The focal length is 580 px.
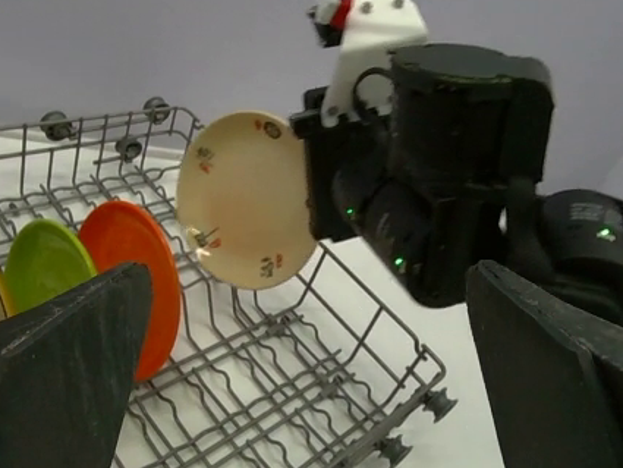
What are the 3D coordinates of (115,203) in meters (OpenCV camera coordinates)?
(-0.161, -0.026, 0.474)

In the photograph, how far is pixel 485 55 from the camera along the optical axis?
0.246 m

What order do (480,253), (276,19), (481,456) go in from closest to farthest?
(480,253)
(481,456)
(276,19)

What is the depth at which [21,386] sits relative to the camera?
0.091 metres

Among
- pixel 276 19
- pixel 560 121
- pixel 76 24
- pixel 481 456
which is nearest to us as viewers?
pixel 481 456

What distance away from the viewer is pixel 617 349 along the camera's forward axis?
8.5cm

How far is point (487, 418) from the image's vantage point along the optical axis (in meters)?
0.609

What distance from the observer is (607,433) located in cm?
7.6

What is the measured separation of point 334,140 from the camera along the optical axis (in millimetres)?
328

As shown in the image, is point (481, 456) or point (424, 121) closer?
point (424, 121)

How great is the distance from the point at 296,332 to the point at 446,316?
0.208 metres

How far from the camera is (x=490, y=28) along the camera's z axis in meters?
0.759

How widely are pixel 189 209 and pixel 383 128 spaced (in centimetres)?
25.0

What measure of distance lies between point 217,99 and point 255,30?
0.351 ft

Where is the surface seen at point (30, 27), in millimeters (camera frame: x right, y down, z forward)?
(-314, -231, 637)

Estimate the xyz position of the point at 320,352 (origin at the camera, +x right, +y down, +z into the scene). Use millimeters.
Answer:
(10, 123, 602)

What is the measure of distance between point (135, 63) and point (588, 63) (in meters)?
0.649

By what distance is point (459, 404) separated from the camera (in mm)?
613

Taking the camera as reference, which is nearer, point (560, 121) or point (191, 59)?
point (191, 59)

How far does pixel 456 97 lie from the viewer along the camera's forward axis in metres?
0.228

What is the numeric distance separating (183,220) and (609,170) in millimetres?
829

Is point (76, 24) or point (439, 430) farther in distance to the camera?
point (76, 24)

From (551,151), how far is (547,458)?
0.944m
